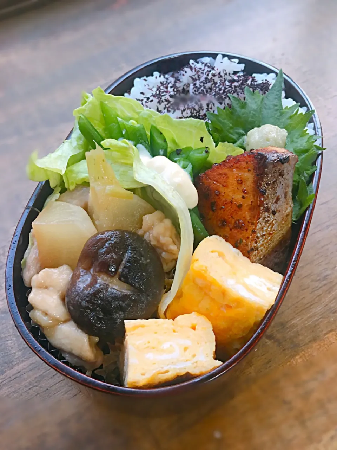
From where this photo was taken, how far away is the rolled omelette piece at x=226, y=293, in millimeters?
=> Around 265 mm.
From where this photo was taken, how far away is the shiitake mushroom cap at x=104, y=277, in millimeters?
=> Around 266 mm.
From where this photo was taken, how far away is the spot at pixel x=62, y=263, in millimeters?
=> Around 290 mm.
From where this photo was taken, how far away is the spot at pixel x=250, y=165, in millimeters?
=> Around 298 mm.
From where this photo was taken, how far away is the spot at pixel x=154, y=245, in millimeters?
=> Around 286 mm.
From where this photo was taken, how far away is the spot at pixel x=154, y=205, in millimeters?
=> Around 304 mm.
